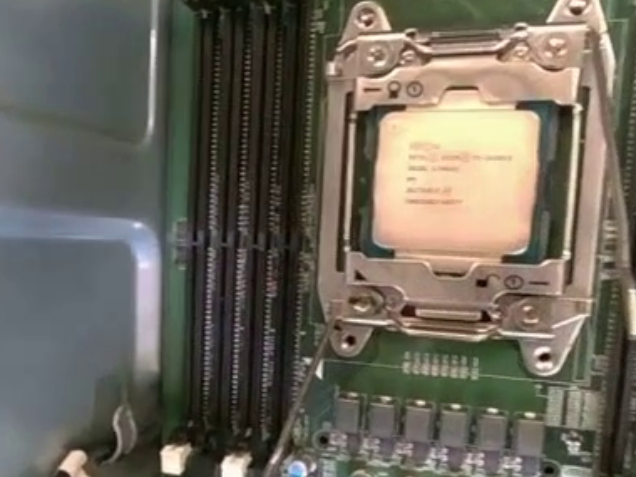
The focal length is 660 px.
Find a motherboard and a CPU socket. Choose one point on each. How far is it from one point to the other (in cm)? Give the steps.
Motherboard: at (482, 273), depth ≈ 17.9 cm
CPU socket: at (462, 183), depth ≈ 17.8 cm
Gap across the image ≈ 2.5 cm
Depth gap = 17.9 − 17.8 = 0.1 cm
Distance = √(gap across the image² + depth gap²) = √(2.5² + 0.1²) = 2.5 cm
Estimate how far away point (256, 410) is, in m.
0.211
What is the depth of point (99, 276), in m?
0.195
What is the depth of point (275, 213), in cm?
20.3
